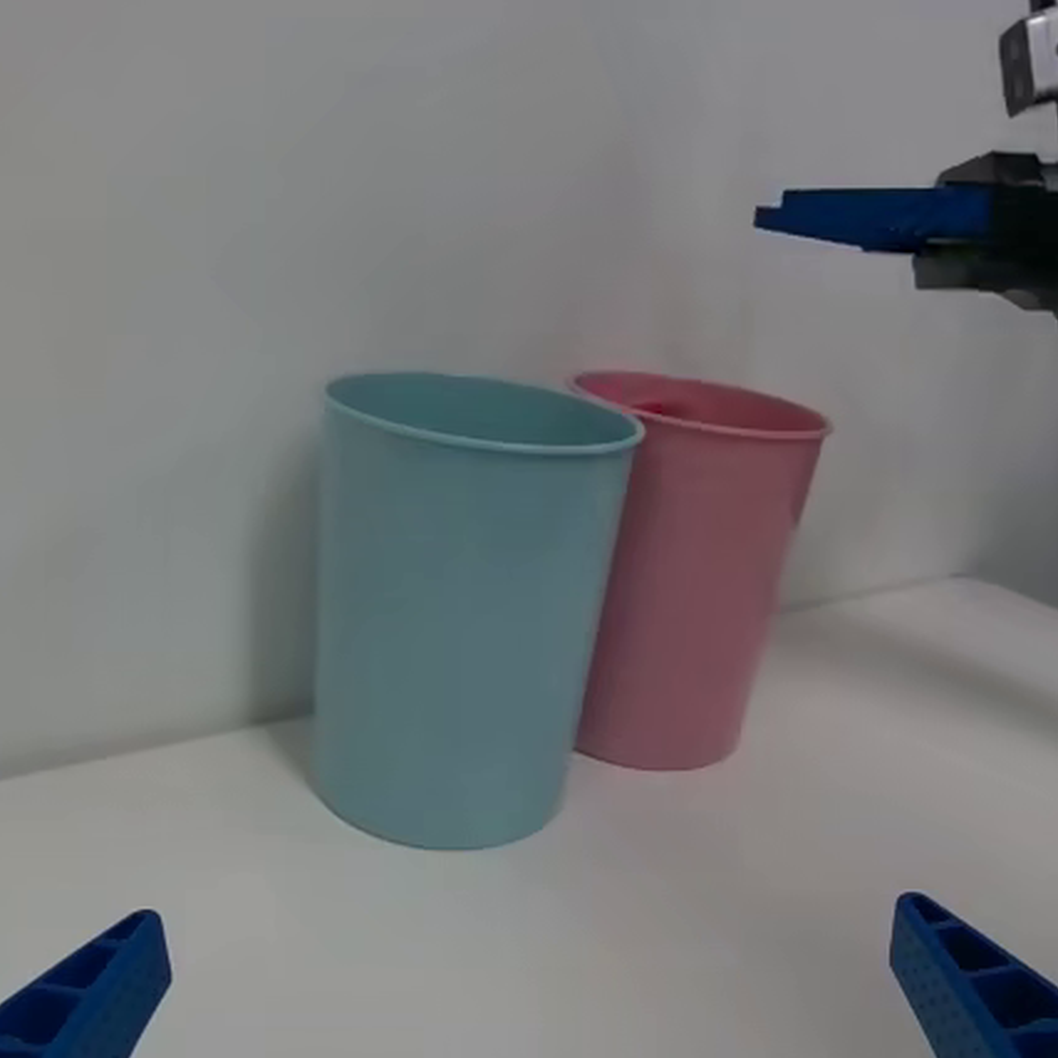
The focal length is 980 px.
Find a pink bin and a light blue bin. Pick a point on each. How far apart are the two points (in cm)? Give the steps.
Pink bin: at (714, 506), depth ~ 53.1 cm
Light blue bin: at (467, 566), depth ~ 43.5 cm
Gap in the image plane ~ 13.5 cm
Depth gap = 53.1 - 43.5 = 9.6 cm
Total distance = sqrt(gap in the image plane**2 + depth gap**2) = sqrt(13.5**2 + 9.6**2) = 16.6 cm
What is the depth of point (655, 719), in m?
0.58
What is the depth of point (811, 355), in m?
0.78
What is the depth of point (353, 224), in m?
0.53
